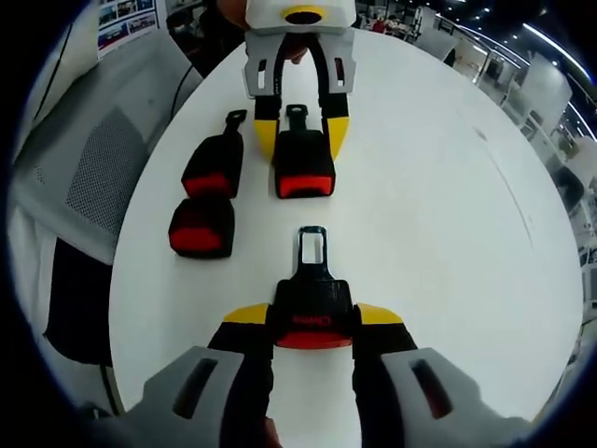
**Question:** Now find how far pixel x=185, y=336 is from pixel x=352, y=170. (Unit: m) Round it. Format: JSON
**Answer:** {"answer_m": 0.22}

**Question:** Straight-line distance, pixel x=388, y=263 to pixel x=454, y=190 (m)? Round it. Format: JSON
**Answer:** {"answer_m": 0.16}

**Question:** From where this photo was taken, how far away is pixel x=400, y=296 (m)? Round it. Format: JSON
**Answer:** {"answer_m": 0.14}

**Question:** pixel x=185, y=336 vs pixel x=352, y=170, which is further away
Format: JSON
**Answer:** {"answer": "pixel x=352, y=170"}

**Question:** Is it pixel x=454, y=190 or pixel x=329, y=81 that's farther from the camera? Format: JSON
**Answer:** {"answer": "pixel x=454, y=190"}

**Question:** Need depth of pixel x=388, y=263 from the camera. (Unit: m) Round it. Format: JSON
**Answer:** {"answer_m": 0.16}

**Question:** Can you tell how far pixel x=374, y=207 is from the camera (m)? Round it. Format: JSON
**Answer:** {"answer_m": 0.18}

